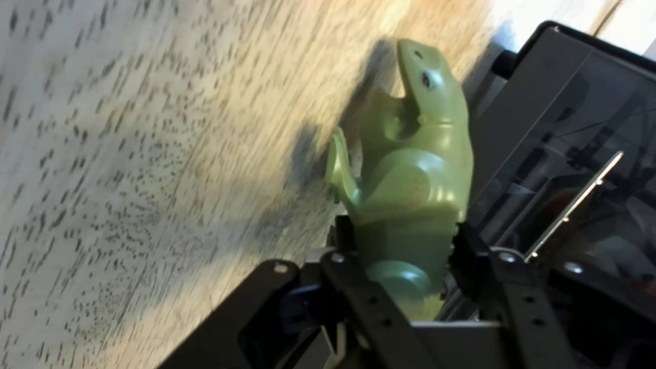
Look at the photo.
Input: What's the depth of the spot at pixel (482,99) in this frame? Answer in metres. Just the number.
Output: 0.253
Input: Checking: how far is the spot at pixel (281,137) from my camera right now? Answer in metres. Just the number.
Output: 0.151
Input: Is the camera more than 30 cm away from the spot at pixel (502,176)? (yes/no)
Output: No.
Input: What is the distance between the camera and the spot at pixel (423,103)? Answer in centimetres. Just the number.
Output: 13.8
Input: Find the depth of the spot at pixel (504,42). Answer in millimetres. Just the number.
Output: 230
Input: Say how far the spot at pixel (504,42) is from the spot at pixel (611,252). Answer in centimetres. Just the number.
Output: 13.3
